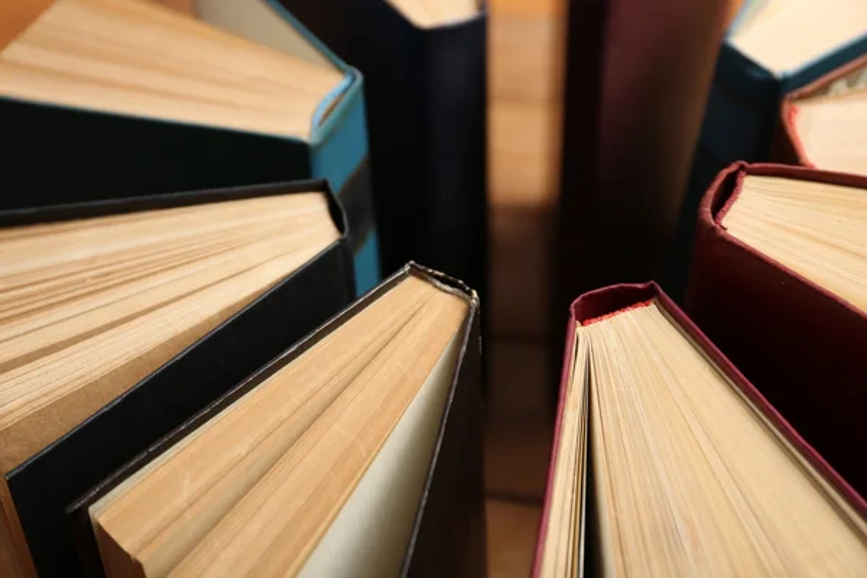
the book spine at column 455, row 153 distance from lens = 0.530 meters
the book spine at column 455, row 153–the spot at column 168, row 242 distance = 0.177 meters
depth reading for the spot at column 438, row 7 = 0.521 meters
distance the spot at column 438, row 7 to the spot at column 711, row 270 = 0.210 meters
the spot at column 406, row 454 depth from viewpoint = 0.343 meters
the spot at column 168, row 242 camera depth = 0.396 meters
